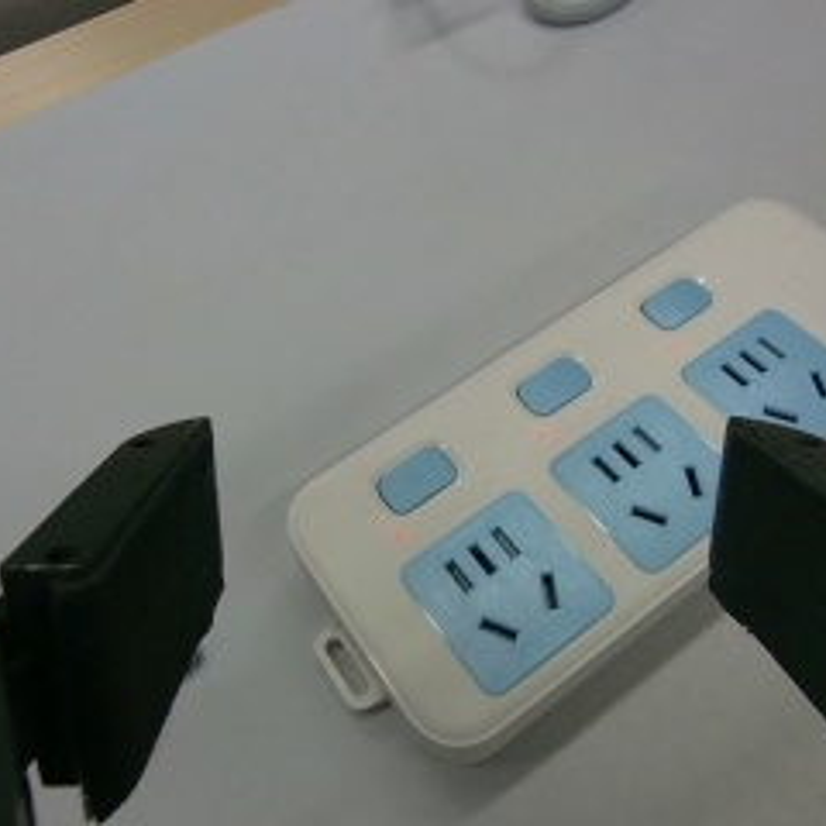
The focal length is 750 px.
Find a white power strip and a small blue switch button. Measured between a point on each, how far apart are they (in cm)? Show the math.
White power strip: at (497, 531), depth ≈ 16.9 cm
Small blue switch button: at (421, 473), depth ≈ 17.8 cm
Difference across the image ≈ 2.1 cm
Depth difference = 17.8 − 16.9 = 0.9 cm
Total distance = √(difference across the image² + depth difference²) = √(2.1² + 0.9²) = 2.3 cm
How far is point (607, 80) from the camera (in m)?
0.300
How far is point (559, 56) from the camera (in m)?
0.311
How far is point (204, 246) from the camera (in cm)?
26.9
